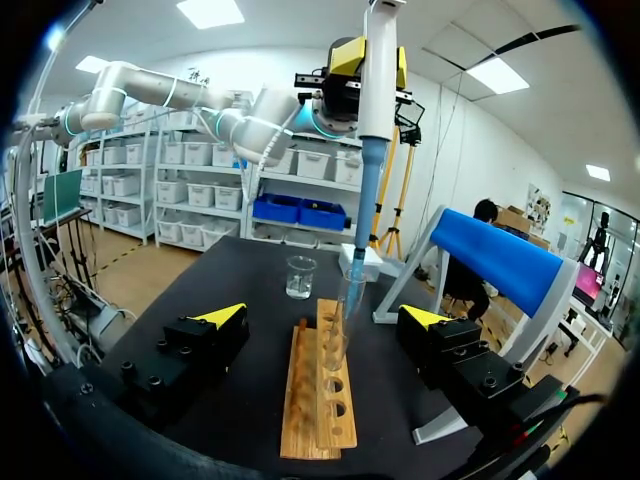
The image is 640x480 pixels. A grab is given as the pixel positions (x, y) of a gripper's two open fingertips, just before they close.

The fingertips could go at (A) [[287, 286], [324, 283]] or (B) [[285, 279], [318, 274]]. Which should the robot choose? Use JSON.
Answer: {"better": "B", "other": "slips"}

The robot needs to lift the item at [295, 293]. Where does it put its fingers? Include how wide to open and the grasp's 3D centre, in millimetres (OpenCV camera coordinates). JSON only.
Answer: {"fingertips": [[280, 271], [318, 276]], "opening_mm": 86, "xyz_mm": [-56, 90, 471]}

